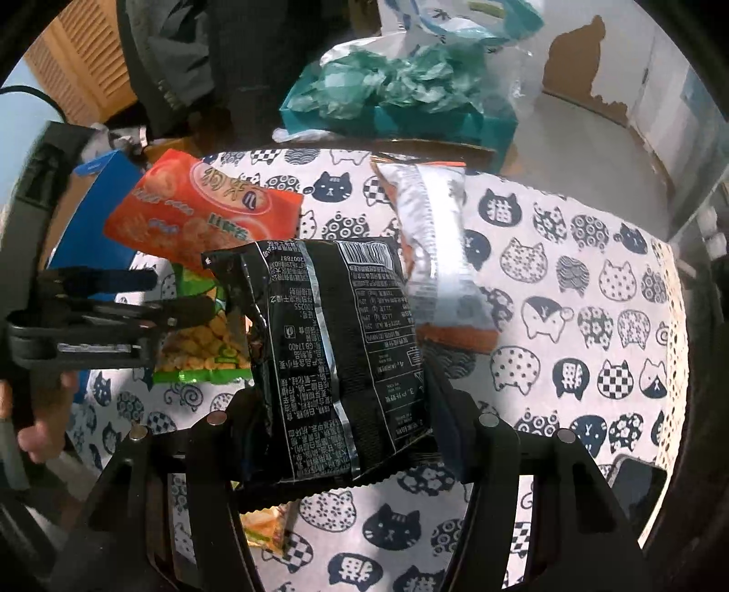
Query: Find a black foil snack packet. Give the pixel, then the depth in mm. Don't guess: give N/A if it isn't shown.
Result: [328, 355], 90mm
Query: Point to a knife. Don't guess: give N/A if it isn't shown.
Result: N/A
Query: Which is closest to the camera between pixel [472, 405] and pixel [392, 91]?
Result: That's pixel [472, 405].
